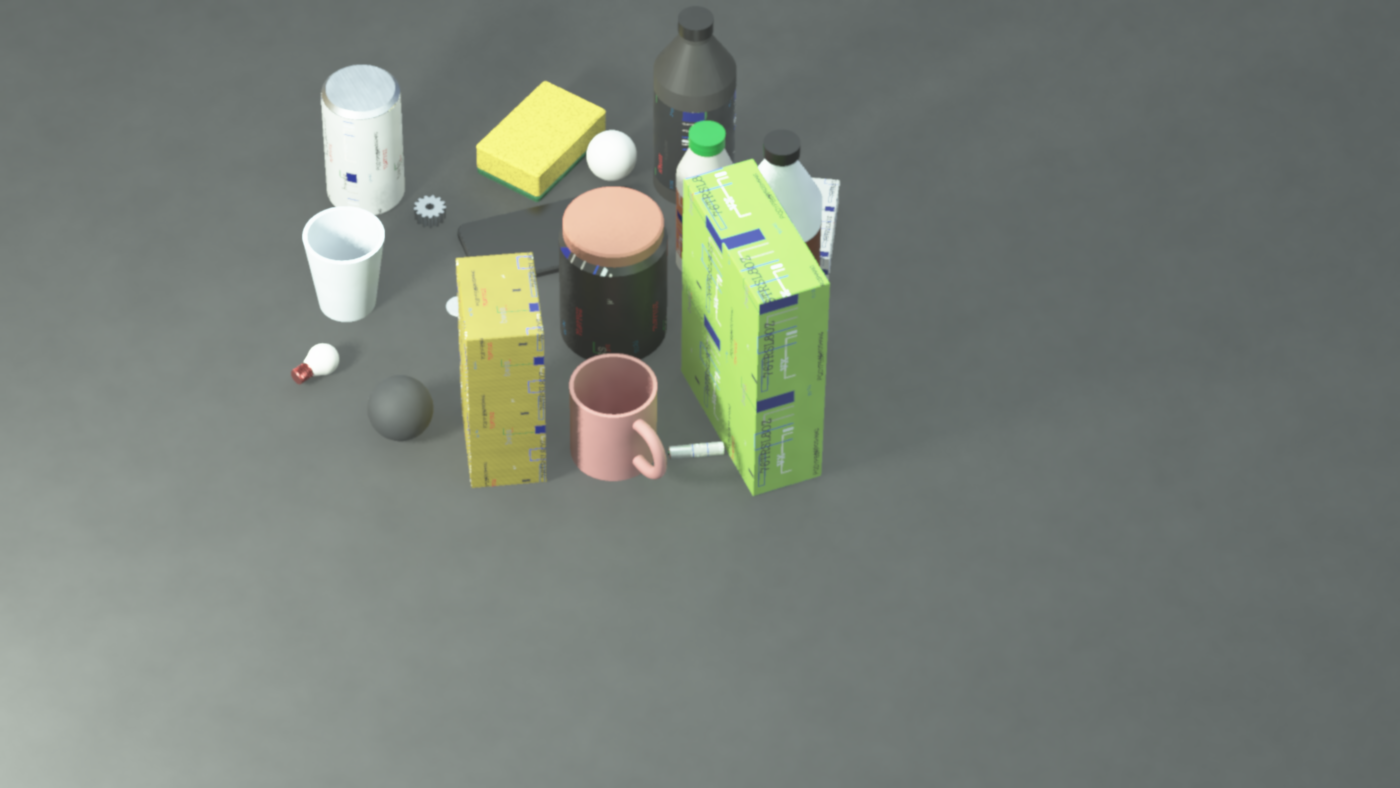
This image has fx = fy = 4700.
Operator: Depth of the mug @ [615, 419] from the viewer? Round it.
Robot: About 3.7 metres from the camera.
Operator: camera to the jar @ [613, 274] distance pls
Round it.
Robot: Roughly 3.8 metres.
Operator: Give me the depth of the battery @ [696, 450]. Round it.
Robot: I'd estimate 3.8 metres.
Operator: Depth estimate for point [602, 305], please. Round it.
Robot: Somewhere near 3.8 metres.
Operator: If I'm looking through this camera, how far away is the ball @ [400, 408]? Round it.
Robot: Around 3.8 metres.
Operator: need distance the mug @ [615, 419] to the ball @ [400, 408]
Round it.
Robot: About 0.2 metres, straight-line.
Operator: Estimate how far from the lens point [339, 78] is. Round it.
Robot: Its depth is about 3.9 metres.
